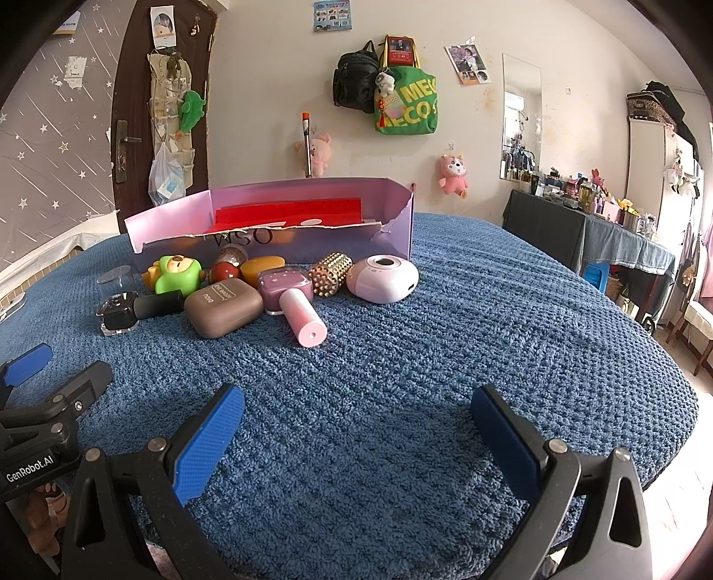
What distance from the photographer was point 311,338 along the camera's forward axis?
0.14m

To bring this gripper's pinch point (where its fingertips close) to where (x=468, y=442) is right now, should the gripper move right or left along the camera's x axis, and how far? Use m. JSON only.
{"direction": "right", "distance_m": 0.042}

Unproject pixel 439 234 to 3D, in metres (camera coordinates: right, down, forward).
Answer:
(0.113, -0.104, 0.357)

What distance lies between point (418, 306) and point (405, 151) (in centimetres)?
139.0

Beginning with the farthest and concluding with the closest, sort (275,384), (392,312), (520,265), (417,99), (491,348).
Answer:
(417,99) → (520,265) → (392,312) → (491,348) → (275,384)

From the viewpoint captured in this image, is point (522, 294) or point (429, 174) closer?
point (522, 294)

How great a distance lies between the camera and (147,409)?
96mm

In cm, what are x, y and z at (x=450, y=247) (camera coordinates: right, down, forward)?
(11.0, -7.3, 30.3)

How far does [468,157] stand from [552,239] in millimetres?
653

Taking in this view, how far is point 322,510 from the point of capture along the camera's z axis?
7.0 cm

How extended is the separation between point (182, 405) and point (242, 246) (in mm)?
163

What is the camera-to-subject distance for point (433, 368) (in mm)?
129

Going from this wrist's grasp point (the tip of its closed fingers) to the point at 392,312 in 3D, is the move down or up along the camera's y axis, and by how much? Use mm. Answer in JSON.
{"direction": "up", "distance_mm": 35}

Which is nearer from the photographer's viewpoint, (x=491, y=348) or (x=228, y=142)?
(x=491, y=348)

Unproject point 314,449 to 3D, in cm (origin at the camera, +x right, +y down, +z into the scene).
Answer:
(-1.6, 5.2, 9.1)

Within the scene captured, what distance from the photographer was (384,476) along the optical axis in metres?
0.08

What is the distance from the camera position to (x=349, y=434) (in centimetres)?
9.7

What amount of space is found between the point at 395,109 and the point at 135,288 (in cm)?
130.1

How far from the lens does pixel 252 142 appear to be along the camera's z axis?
4.014ft

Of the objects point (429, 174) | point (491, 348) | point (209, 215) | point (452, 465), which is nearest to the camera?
point (452, 465)

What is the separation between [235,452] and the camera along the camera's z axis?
8.6 centimetres

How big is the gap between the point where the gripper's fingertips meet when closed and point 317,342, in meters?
0.03

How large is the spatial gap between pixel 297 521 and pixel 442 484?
0.05m

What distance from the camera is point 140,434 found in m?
0.08

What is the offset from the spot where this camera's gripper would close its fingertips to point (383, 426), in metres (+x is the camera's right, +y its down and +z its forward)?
(0.009, 0.009, -0.029)

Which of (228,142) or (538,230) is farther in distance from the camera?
(228,142)

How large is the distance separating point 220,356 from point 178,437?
0.244 ft
